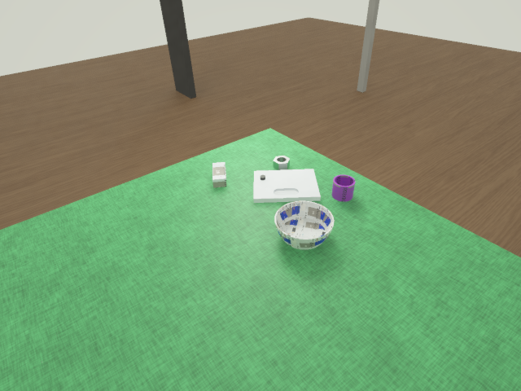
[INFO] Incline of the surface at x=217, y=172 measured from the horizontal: 0 degrees
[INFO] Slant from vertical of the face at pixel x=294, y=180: 90 degrees
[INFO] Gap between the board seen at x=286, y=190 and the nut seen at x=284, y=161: 1.5 cm
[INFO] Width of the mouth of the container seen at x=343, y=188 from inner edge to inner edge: 4.2 cm
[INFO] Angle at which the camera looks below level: 36 degrees
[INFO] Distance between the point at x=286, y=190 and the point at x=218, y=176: 16.8 cm
